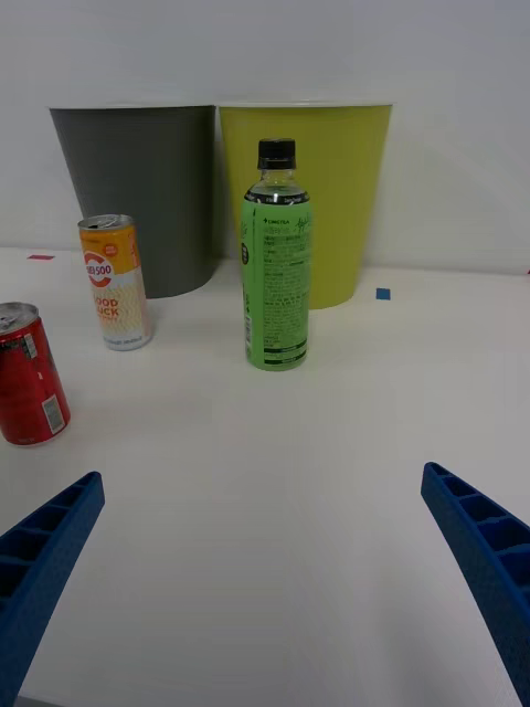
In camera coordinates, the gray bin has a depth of 494 mm.
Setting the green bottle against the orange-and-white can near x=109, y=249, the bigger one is the green bottle.
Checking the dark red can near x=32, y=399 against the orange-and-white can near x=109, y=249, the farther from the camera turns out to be the orange-and-white can.
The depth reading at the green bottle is 353 mm.
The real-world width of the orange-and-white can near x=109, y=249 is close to 49 mm.
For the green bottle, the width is 61 mm.
